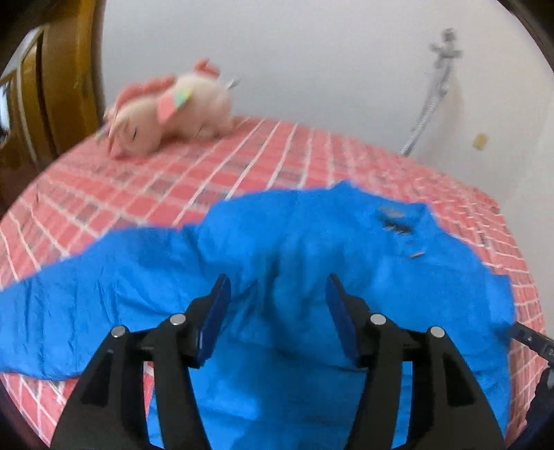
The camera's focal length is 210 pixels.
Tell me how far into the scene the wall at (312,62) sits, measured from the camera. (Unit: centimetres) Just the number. 69.6
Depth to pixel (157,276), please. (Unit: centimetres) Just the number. 15.6
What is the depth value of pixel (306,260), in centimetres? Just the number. 21.9
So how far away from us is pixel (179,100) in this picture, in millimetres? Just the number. 324
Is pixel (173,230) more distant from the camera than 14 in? no
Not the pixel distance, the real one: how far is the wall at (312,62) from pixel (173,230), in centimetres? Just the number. 88.9
